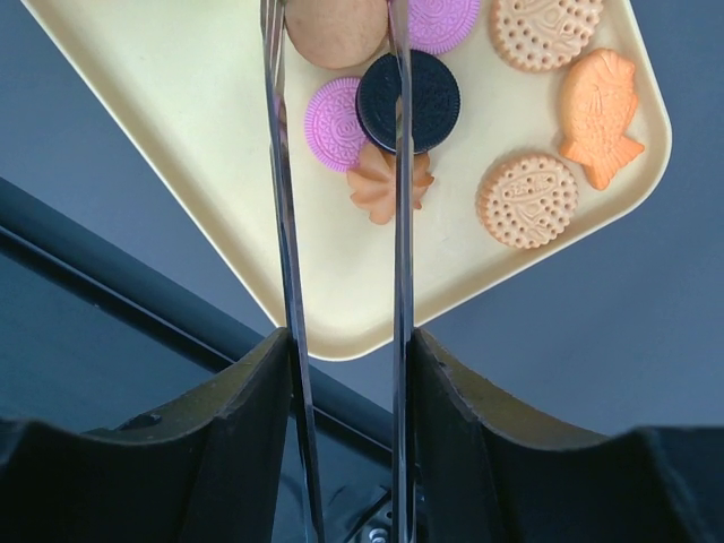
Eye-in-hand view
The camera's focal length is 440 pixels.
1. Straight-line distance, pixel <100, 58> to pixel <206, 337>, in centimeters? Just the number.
16.0
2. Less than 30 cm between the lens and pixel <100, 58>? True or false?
True
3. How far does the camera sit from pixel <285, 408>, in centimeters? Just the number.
11.9
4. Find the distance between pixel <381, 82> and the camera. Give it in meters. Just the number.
0.192
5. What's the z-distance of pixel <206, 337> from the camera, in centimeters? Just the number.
27.8
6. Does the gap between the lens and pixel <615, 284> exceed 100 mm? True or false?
True
